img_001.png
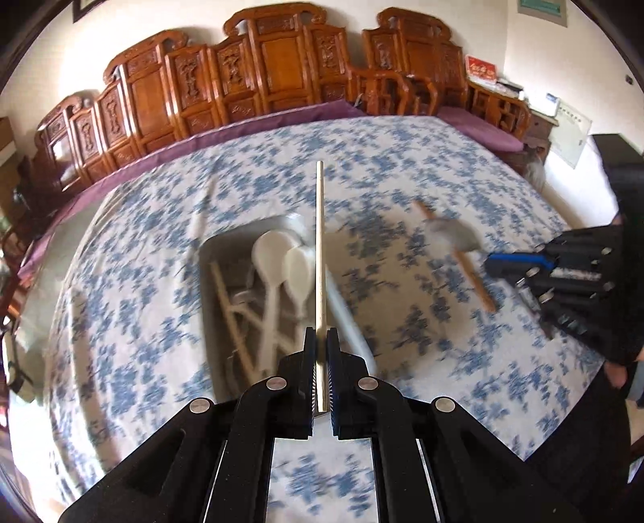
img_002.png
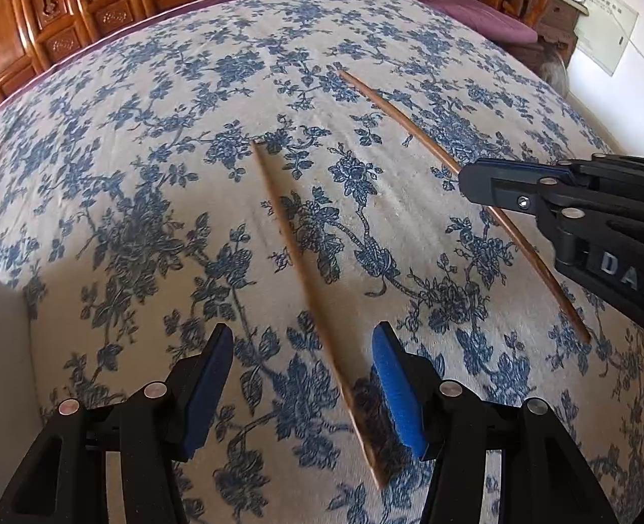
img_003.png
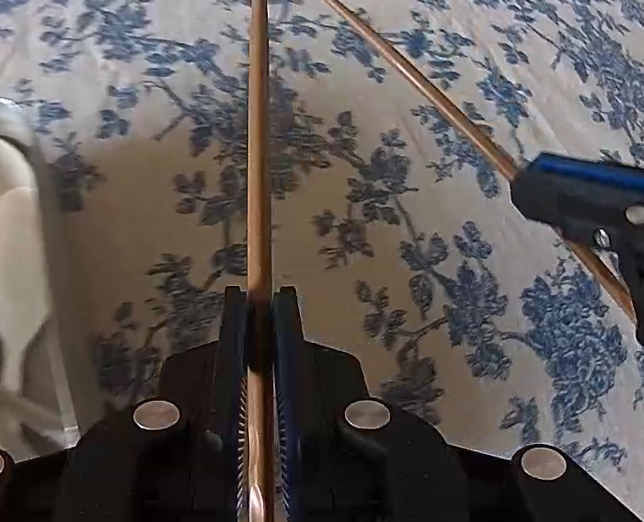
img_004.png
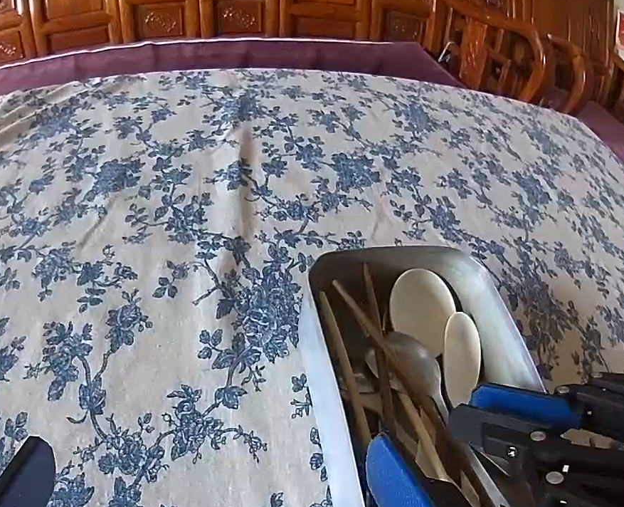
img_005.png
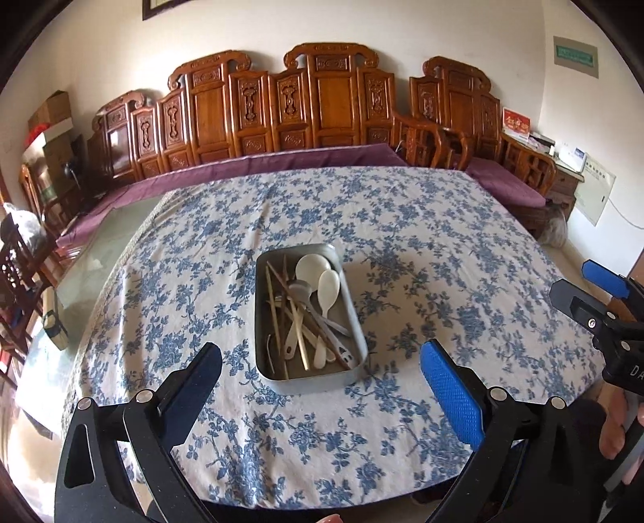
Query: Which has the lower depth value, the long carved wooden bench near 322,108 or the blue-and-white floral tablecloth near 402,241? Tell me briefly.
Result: The blue-and-white floral tablecloth is nearer the lens.
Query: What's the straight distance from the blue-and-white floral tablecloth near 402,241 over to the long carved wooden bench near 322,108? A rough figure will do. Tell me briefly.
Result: 1068 millimetres
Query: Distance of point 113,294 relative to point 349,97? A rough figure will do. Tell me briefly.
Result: Close to 1360 millimetres.
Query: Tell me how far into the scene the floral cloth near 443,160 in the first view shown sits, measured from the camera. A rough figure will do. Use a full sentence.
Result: The camera is 443 millimetres from the floral cloth near 443,160 in the first view shown.
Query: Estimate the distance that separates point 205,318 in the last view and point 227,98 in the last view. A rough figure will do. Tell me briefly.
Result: Around 1282 millimetres.
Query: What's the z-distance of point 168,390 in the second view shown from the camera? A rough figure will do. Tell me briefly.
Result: 74 millimetres from the camera.
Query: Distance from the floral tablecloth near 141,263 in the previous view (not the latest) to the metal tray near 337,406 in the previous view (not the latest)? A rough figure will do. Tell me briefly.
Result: Somewhere around 186 millimetres.
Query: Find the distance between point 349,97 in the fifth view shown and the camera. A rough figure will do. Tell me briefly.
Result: Roughly 1090 millimetres.
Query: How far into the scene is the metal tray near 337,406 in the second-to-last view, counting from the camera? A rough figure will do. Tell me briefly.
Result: Close to 189 millimetres.
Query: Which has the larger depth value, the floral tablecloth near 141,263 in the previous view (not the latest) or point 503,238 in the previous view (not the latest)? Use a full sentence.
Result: The farther one is point 503,238 in the previous view (not the latest).
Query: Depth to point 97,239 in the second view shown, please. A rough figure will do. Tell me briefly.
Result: Looks like 157 millimetres.
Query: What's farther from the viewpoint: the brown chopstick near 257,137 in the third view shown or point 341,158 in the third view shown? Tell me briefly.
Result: Point 341,158 in the third view shown is farther.
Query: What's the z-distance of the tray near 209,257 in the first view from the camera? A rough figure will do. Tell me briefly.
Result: Estimated at 255 millimetres.
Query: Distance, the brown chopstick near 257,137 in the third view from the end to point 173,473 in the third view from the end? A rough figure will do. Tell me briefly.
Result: Looks like 96 millimetres.
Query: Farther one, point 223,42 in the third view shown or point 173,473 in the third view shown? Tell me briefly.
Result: point 223,42 in the third view shown
